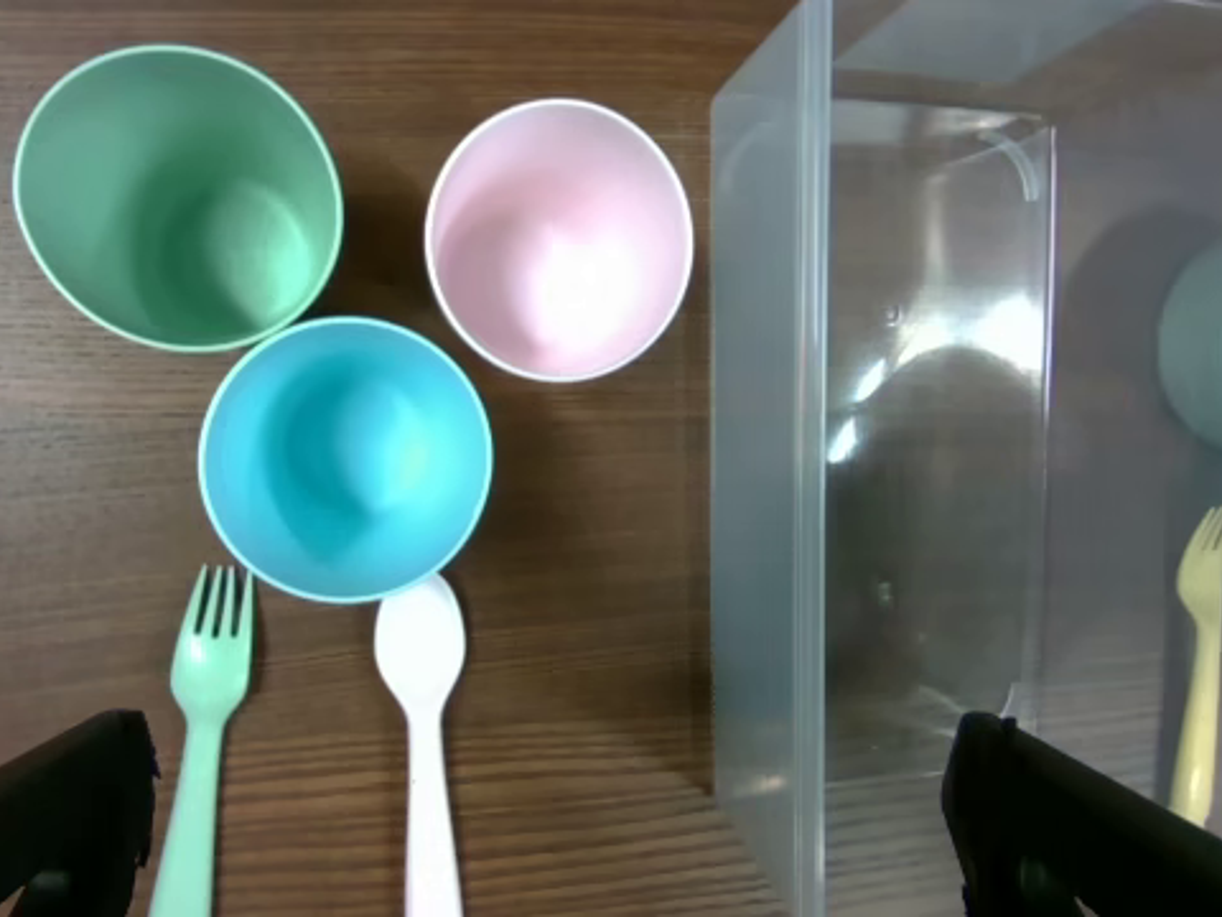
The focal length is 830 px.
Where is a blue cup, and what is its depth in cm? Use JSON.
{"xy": [344, 431], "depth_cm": 29.5}
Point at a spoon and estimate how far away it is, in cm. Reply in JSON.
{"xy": [418, 615], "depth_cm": 30.5}
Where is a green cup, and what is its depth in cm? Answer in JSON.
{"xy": [176, 177], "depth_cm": 26.3}
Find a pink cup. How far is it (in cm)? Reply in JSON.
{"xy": [561, 225], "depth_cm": 30.2}
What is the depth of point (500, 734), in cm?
32.2
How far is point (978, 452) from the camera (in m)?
0.360
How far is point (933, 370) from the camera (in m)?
0.351
